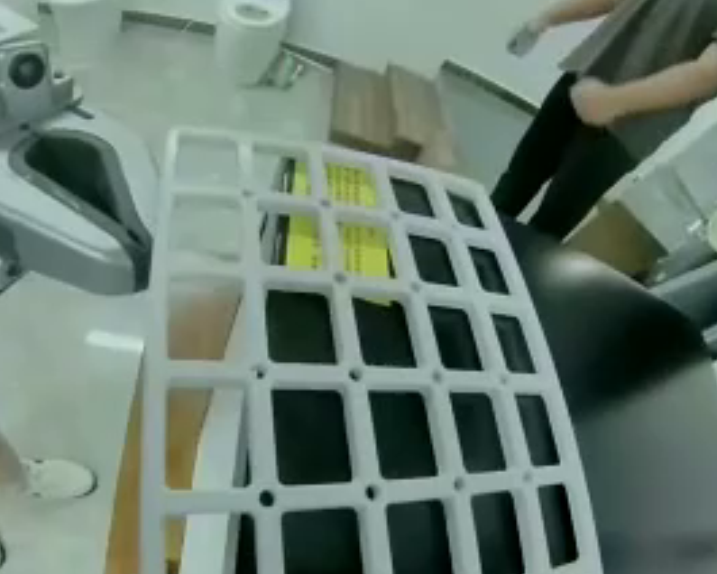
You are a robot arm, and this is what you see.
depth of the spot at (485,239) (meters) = 0.204
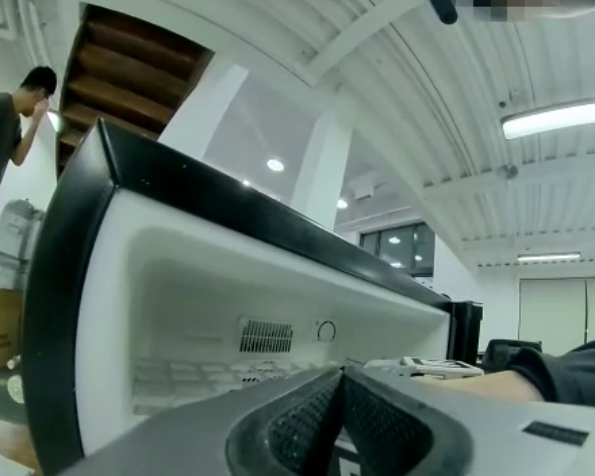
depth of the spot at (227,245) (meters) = 0.084
